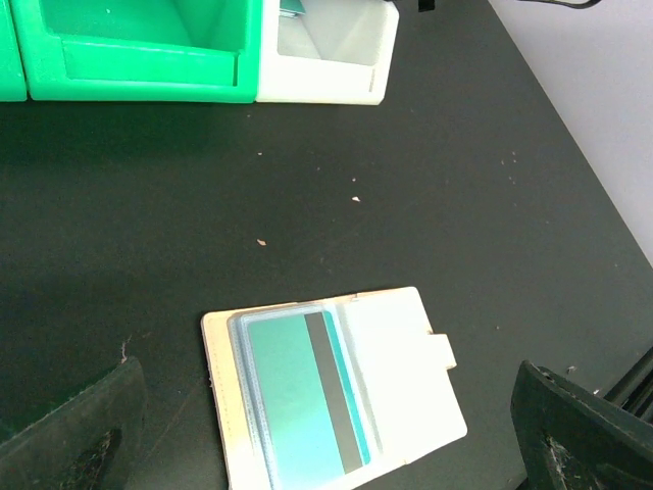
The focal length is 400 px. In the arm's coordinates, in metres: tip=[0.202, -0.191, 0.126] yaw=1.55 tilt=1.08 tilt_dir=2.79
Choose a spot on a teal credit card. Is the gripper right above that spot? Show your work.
Teal credit card: at (313, 439)
Where the gripper would land: (195, 431)
Gap right in the image ~ 0.058 m
Gap up in the image ~ 0.000 m
Image right, in the arm's axes = (cos(yaw), sin(yaw)) = (cos(1.55), sin(1.55)) = (0.021, 1.000)
Image up, in the arm's axes = (-sin(yaw), cos(yaw)) = (-1.000, 0.021)
Move = gap right * image right + gap up * image up = 0.058 * (0.021, 1.000) + 0.000 * (-1.000, 0.021) = (0.001, 0.058) m
Goal = tip + move = (0.202, -0.191) + (0.001, 0.058) = (0.203, -0.133) m
Length of the move = sqrt(0.001**2 + 0.058**2) = 0.058 m
Lined up (within 0.02 m)? 0.058 >= 0.02, so no
